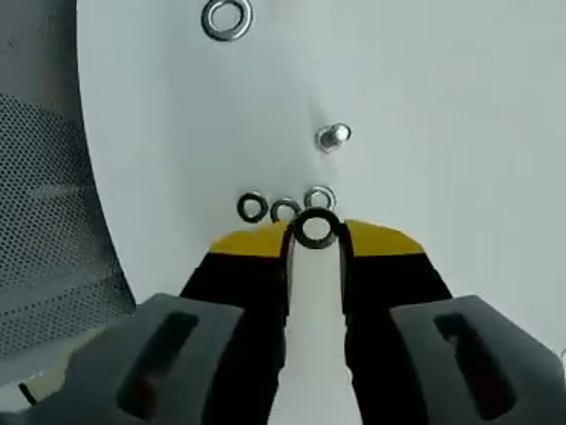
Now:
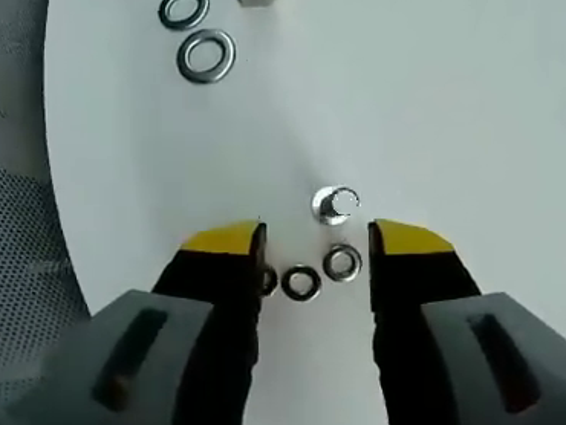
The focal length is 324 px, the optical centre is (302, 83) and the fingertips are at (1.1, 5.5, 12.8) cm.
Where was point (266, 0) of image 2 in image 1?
out of view
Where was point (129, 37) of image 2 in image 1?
out of view
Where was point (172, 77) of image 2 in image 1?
[195, 33]
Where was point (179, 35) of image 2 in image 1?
out of view
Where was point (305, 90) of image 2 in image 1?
[310, 56]
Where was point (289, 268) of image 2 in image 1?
[277, 200]
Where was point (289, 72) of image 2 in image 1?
[298, 39]
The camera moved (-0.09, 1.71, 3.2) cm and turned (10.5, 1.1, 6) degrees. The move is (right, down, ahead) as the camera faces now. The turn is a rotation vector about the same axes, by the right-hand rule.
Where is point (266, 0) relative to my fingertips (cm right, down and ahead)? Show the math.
Same point in image 1: out of view, so can't triangulate
Depth by eye ≈ 20.4 cm
Right of the camera = (x − centre x) × depth / focal length = (266 − 302) × 20.4 / 324 = -2.3 cm
Down from the camera = (y − centre y) × depth / focal length = (0 − 83) × 20.4 / 324 = -5.2 cm
From the fingertips = (right, down, depth) − fingertips = (-2.3, -5.2, 20.4) − (1.1, 5.5, 12.8) = (-3.4, -10.7, 7.6) cm
Between the fingers? no
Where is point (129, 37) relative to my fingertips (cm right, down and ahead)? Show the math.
Same point in image 1: out of view, so can't triangulate
Depth by eye ≈ 19.8 cm
Right of the camera ≈ -11.9 cm
Down from the camera ≈ -3.1 cm
From the fingertips = (right, down, depth) − fingertips = (-11.9, -3.1, 19.8) − (1.1, 5.5, 12.8) = (-13.0, -8.6, 7.0) cm
Between the fingers? no
